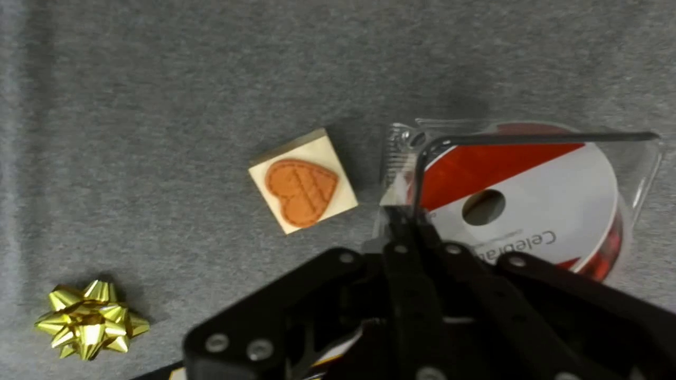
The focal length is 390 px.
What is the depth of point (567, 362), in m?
0.073
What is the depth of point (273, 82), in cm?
22.5
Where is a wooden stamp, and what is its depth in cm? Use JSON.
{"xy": [303, 181], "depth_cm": 23.0}
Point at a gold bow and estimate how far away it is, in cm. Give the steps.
Position in the image: (92, 321)
Edge pixels: (56, 287), (115, 351)
Apparent size = √((115 − 56)² + (351 − 287)²) = 87 px
Real size ≈ 6.1 cm
Depth = focal length × real size ÷ apparent size = 390 × 6.1 ÷ 87 = 27.3 cm
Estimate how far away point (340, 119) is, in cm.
23.9
